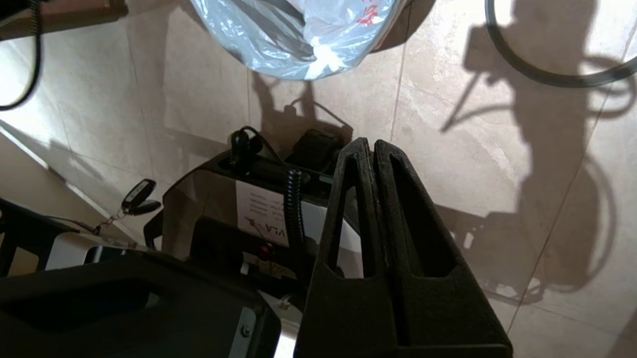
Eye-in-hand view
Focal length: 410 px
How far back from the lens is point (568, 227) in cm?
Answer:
66.1 cm
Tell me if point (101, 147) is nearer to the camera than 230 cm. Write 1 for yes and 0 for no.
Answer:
1
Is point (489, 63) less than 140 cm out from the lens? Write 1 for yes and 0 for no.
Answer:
1
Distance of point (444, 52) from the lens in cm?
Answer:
62.5 cm
